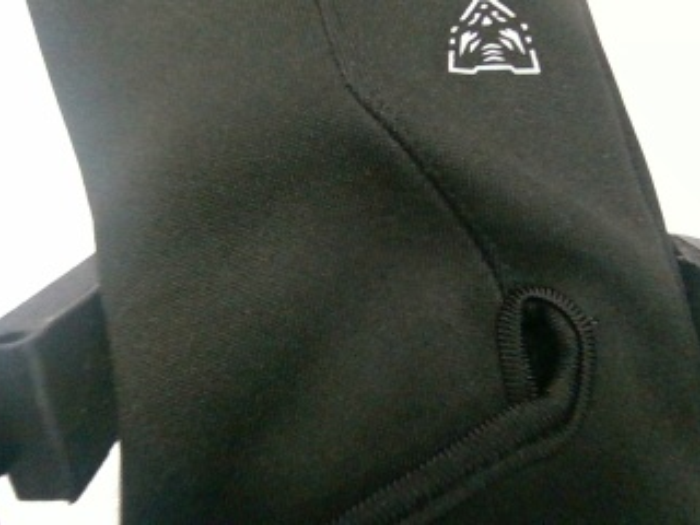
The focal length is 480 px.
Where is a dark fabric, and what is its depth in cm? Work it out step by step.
Location: (340, 191)
Opposite edges: (99, 261), (670, 261)
Size in pixels = 670 - 99 = 571 px
Physical size: about 8.7 cm
Distance from the camera = focal length * physical size / size in pixels = 480 * 8.7 / 571 = 7.3 cm
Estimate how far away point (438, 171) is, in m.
0.070
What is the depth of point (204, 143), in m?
0.070
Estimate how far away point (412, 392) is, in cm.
6.7
